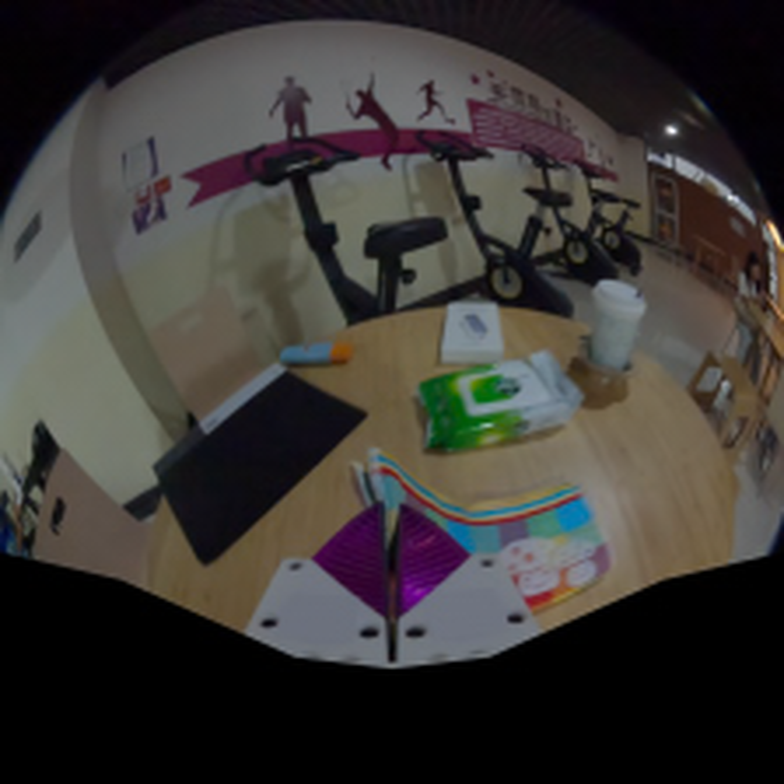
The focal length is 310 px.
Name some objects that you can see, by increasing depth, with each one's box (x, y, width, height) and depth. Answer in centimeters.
white plastic cup: [588, 280, 60, 91]; 32.3 cm
black folder: [154, 371, 214, 193]; 36.6 cm
green wet wipes pack: [420, 350, 161, 102]; 37.4 cm
white box: [441, 301, 63, 63]; 52.8 cm
black exercise bike: [245, 136, 203, 190]; 84.6 cm
wooden chair: [150, 287, 112, 133]; 106.9 cm
black exercise bike: [416, 130, 158, 188]; 182.4 cm
black exercise bike: [522, 144, 98, 143]; 235.3 cm
black exercise bike: [570, 161, 70, 115]; 285.8 cm

